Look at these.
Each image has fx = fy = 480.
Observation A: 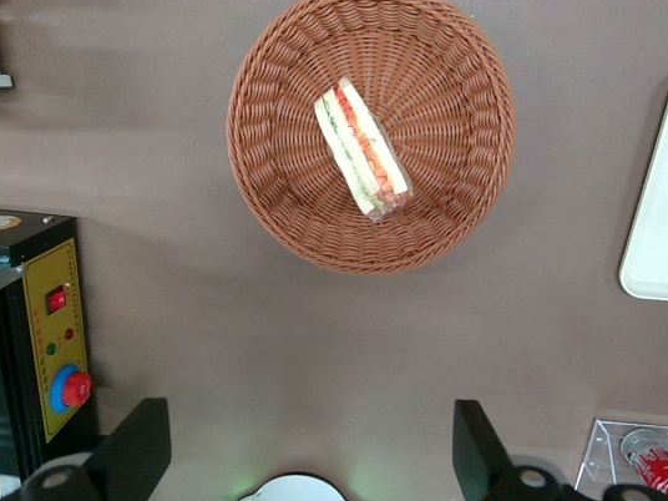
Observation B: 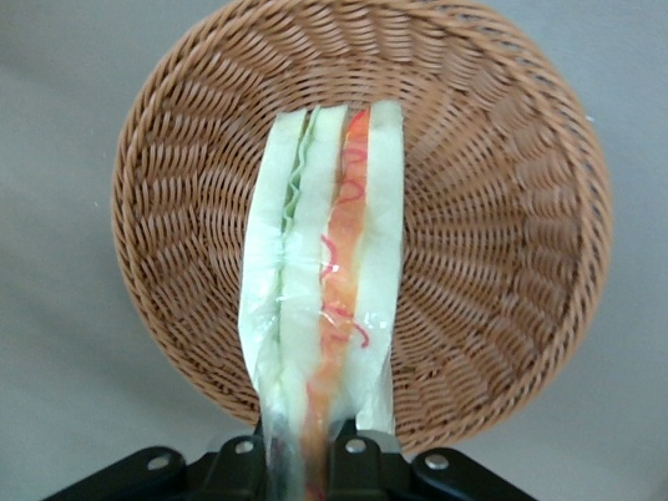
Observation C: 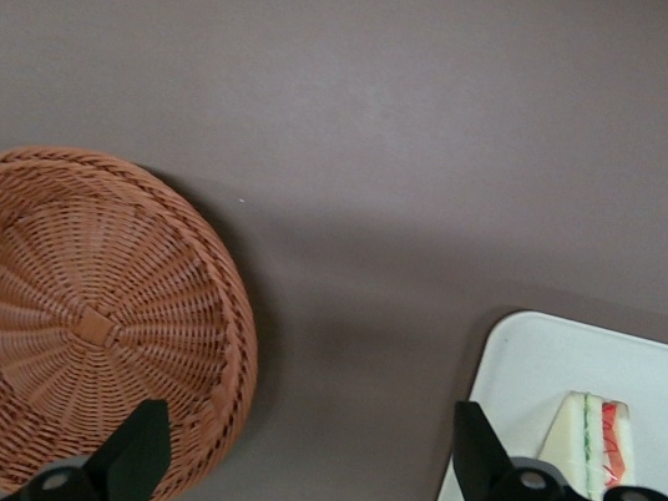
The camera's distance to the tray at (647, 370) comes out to 379 millimeters.
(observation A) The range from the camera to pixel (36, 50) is 542 millimeters.
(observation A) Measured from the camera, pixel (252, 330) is 639 millimeters away.
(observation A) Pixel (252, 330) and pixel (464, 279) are 281 millimeters apart.
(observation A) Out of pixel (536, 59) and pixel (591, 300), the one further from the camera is pixel (591, 300).
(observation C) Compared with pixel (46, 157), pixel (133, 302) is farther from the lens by 55 millimeters.
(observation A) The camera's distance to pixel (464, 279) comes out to 593 millimeters.
